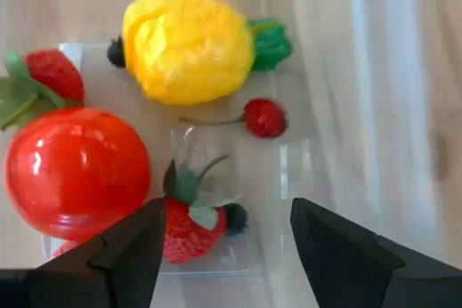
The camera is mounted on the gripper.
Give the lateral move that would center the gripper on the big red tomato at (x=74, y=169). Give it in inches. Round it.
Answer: 2 in to the left
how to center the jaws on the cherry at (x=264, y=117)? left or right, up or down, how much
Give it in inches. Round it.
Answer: 1 in to the right and 1 in up
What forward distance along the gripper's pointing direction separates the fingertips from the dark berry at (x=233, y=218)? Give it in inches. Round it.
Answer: 1 in
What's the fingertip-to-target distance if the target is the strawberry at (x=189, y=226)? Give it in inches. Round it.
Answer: 1 in
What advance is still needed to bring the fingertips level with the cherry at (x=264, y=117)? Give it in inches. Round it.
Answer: 2 in
